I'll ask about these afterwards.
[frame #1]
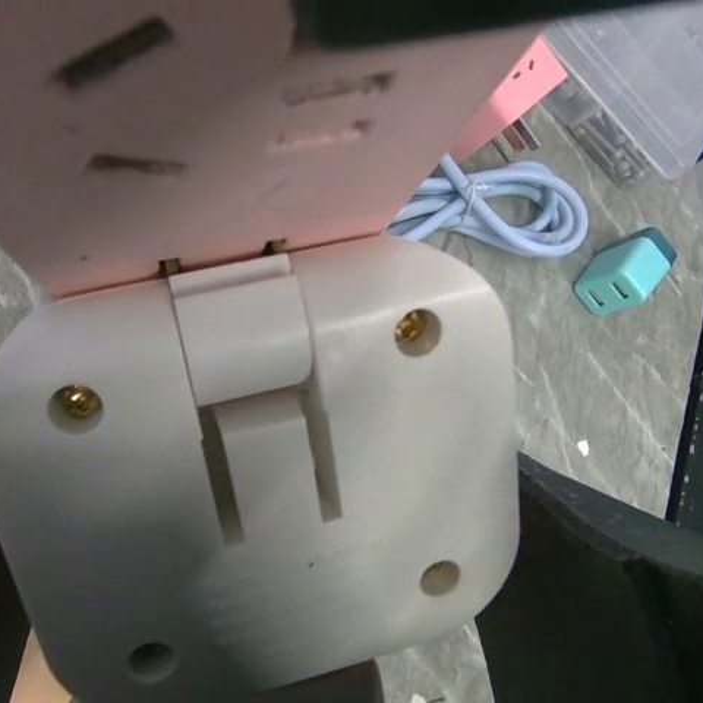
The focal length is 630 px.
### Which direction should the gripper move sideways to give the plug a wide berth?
left

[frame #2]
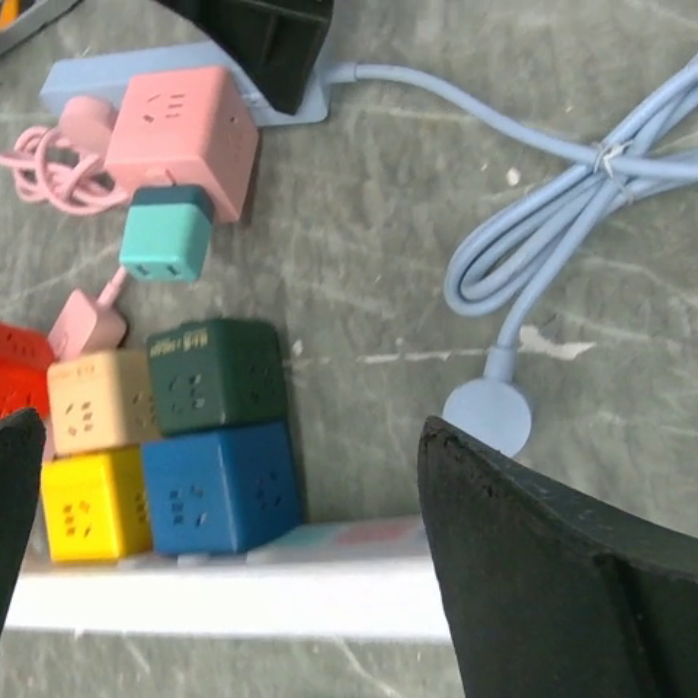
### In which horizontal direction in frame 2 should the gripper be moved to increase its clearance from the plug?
right

